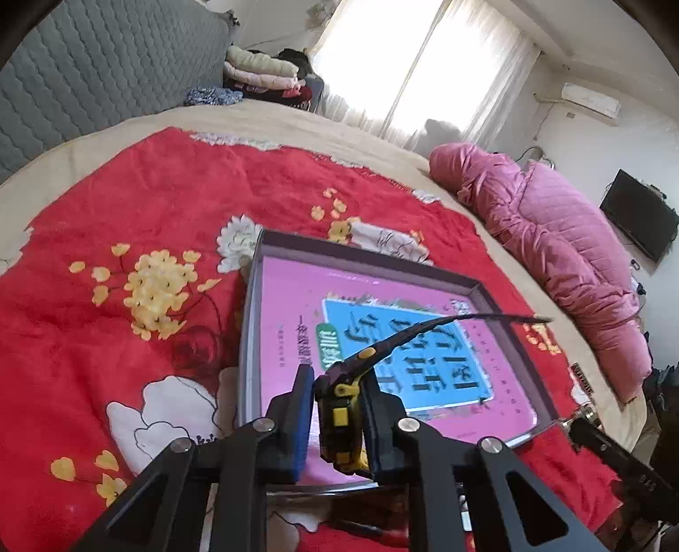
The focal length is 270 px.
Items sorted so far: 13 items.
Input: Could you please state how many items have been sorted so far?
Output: 13 items.
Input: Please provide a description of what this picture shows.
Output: The picture shows a bedroom in which a gripper holds a yellow and black tool above a shallow tray on a bed with a red floral cover.
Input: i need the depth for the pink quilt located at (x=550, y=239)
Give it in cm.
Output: Approx. 66.4 cm.
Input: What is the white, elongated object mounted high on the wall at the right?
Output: It is an air conditioner.
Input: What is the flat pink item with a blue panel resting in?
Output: It is resting in a shallow grey tray.
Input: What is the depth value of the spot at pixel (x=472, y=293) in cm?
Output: Approx. 36.0 cm.
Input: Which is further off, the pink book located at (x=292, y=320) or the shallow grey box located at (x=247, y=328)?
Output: The pink book.
